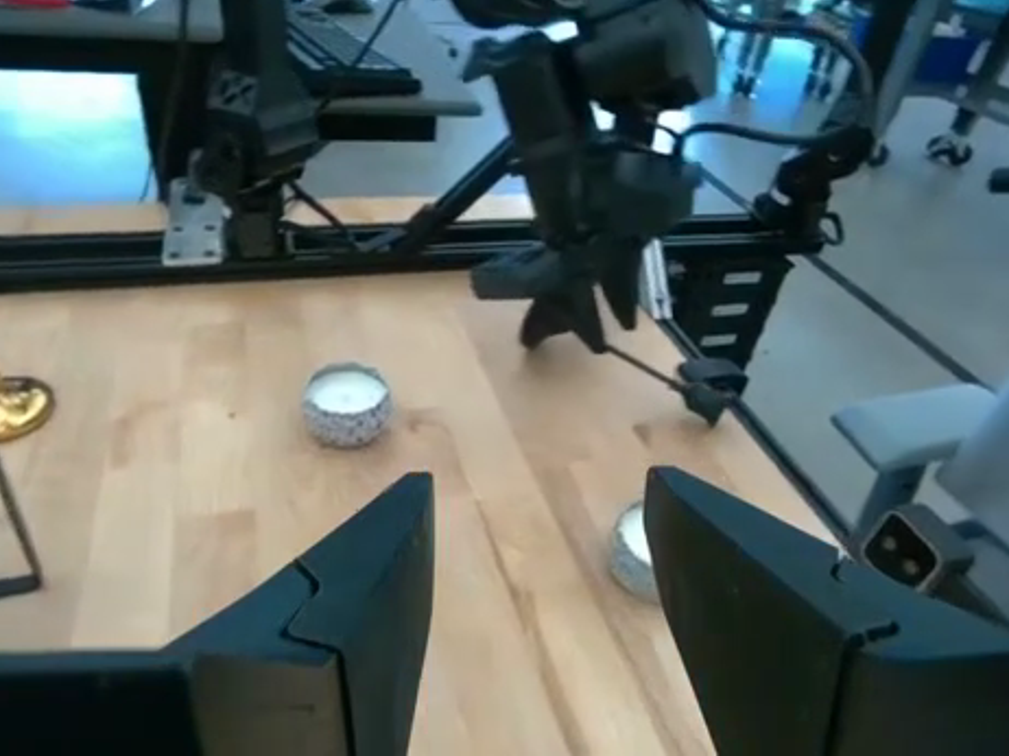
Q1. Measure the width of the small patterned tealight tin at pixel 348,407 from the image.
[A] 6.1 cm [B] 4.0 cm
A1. [A]

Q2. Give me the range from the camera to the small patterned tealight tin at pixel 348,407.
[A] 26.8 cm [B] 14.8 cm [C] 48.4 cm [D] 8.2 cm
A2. [C]

